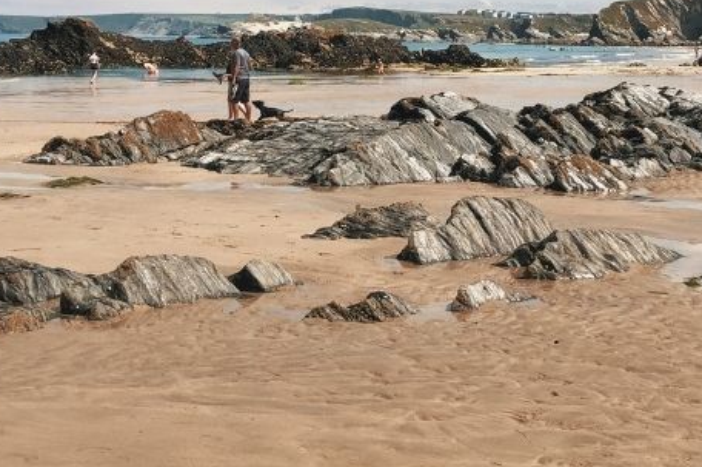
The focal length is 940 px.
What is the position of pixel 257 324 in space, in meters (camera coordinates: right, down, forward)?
(-1.05, 1.01, 10.72)

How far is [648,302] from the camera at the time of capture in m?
11.6

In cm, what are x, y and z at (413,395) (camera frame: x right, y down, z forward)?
(56, 143, 850)

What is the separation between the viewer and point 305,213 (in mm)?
17528

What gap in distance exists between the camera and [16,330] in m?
10.3

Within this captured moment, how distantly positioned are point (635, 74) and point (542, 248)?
5867cm

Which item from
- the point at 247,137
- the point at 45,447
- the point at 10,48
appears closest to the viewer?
the point at 45,447

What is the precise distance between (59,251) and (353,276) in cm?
444

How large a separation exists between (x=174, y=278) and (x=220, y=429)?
4254mm

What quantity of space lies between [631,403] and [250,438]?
10.9 feet

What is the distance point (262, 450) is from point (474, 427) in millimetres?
1746

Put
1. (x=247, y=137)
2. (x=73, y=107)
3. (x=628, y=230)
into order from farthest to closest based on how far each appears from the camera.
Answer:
(x=73, y=107), (x=247, y=137), (x=628, y=230)

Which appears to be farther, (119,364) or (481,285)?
(481,285)

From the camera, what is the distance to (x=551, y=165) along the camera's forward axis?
21.7 metres

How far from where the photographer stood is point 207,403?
8.28 metres

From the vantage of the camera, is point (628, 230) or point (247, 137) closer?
point (628, 230)

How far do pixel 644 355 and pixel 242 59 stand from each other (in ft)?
66.7

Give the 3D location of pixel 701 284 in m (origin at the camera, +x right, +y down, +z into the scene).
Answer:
(4.64, 0.66, 12.50)

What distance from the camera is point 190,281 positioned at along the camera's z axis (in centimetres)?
1173

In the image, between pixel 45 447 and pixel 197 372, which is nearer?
pixel 45 447

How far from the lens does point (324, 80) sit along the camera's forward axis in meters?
63.2

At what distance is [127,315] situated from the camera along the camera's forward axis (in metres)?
10.9

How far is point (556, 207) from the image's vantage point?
61.0ft
